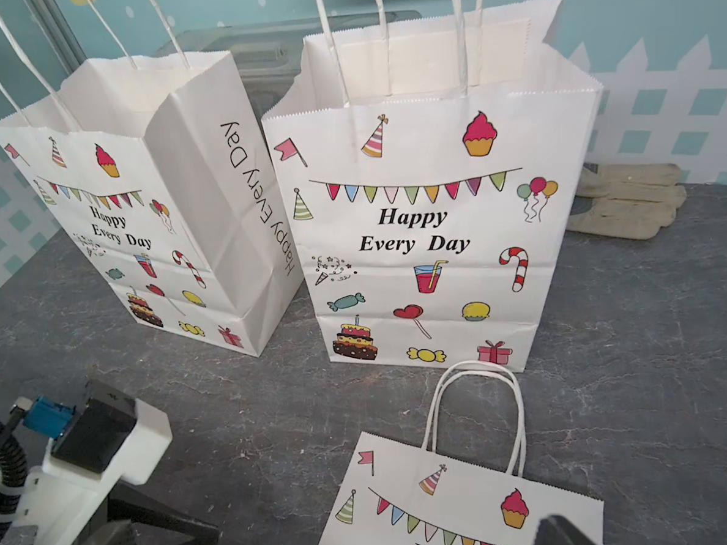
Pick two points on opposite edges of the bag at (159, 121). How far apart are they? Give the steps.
True size ≈ 24.7 cm
Edge pixels: (48, 207), (234, 64)
Apparent size = √((234 - 48)² + (207 - 64)²) = 235 px
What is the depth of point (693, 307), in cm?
43.7
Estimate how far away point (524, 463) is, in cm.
37.1
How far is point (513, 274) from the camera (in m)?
0.334
